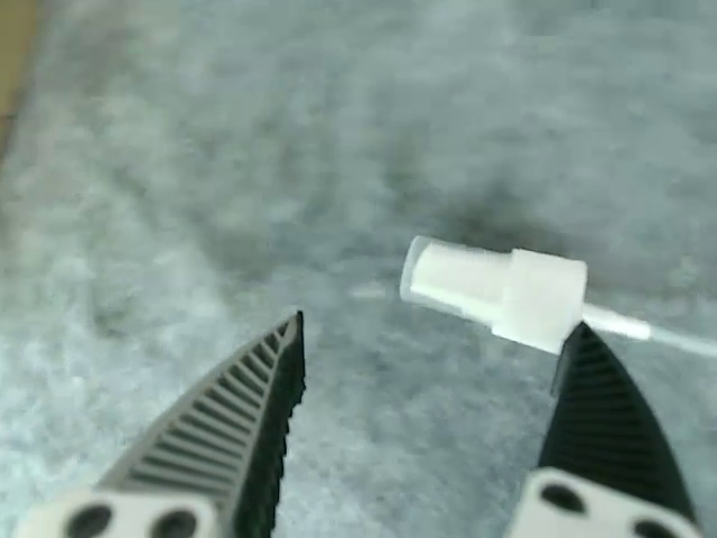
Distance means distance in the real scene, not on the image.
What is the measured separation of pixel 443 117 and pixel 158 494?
0.369 feet

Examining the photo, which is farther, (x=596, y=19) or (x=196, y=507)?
(x=596, y=19)

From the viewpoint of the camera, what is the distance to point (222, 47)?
0.153m

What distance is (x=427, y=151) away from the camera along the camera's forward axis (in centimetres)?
14.1

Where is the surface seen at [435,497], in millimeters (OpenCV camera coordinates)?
(24, 70, 158)

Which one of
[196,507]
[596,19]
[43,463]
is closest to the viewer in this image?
[196,507]

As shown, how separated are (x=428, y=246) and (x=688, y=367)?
0.078 meters

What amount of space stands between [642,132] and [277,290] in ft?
0.367

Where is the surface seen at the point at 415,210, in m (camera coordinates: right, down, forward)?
(0.017, -0.018, 0.145)

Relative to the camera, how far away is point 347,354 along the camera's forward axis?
157mm

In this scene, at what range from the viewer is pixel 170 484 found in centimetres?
8.0

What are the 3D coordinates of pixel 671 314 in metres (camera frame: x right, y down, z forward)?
(0.085, 0.011, 0.137)

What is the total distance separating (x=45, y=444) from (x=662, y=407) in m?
0.206

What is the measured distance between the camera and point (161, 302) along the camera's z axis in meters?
0.167

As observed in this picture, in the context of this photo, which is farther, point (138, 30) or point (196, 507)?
point (138, 30)

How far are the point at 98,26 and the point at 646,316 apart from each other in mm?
185

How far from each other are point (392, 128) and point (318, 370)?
7.7cm

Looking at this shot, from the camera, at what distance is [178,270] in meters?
0.165

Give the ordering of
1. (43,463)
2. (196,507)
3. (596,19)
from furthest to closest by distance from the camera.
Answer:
(43,463), (596,19), (196,507)

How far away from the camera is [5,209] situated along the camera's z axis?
0.174 m

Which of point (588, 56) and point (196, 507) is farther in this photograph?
point (588, 56)

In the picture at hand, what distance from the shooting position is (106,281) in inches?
6.70

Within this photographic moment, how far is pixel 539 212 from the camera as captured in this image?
0.456 ft
